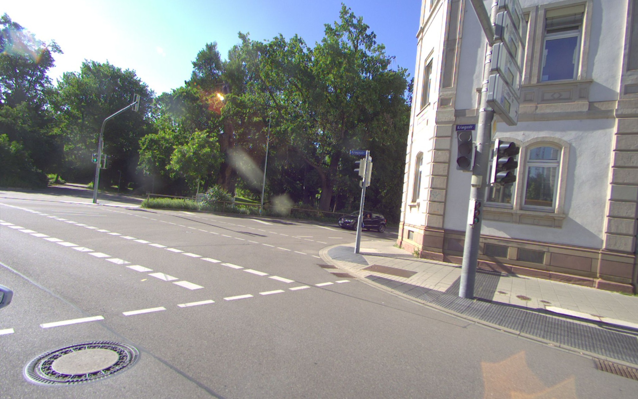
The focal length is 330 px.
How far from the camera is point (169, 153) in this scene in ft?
102

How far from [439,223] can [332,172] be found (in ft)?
79.0

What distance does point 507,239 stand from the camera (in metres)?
9.92

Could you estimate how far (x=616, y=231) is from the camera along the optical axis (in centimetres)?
858

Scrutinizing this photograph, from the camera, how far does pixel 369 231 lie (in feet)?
81.7

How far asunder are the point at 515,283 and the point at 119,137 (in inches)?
2054

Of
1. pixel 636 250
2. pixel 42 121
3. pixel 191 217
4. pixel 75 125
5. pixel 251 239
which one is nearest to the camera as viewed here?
pixel 636 250

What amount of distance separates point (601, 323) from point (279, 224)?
16999 mm

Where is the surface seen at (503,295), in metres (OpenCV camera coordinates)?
(4.01, 1.82, 7.17)

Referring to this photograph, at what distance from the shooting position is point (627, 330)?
5.58 metres

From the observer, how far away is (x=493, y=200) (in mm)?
10378

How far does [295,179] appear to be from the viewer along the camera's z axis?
78.8 metres

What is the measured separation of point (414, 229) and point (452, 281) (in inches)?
188

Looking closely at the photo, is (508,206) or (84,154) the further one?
(84,154)

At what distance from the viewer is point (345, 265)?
919cm

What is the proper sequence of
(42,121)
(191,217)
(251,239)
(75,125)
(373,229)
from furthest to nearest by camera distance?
(75,125) > (42,121) > (373,229) > (191,217) > (251,239)

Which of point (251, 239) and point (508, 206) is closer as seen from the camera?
point (508, 206)

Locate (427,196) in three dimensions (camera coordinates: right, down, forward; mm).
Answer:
(3655, -384, 11193)

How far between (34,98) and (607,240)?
51.6m

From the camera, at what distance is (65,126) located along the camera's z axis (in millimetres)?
47944

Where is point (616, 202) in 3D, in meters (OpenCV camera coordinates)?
(7.75, -0.14, 8.60)

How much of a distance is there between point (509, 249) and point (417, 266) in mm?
2930

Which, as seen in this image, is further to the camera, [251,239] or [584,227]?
[251,239]
